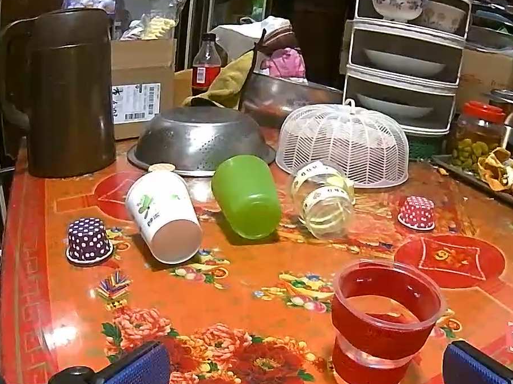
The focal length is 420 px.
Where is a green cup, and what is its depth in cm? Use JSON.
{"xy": [247, 196], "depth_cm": 42.5}
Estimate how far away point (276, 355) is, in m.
0.309
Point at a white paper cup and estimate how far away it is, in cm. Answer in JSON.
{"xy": [162, 215], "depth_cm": 36.7}
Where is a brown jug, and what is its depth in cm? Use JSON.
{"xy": [59, 92], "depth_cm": 51.0}
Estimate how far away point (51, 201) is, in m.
0.486
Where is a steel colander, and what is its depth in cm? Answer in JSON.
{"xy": [200, 141], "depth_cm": 61.7}
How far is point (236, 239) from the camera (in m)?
0.453
